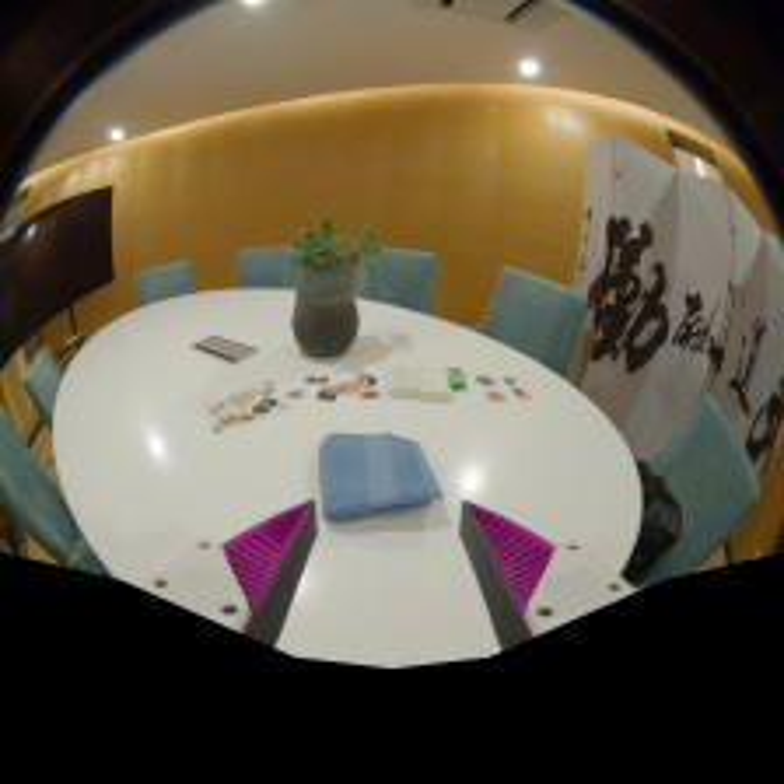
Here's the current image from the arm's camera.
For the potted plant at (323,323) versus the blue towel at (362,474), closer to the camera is the blue towel.
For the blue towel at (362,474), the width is 18.1 centimetres.
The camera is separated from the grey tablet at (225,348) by 93.7 centimetres.
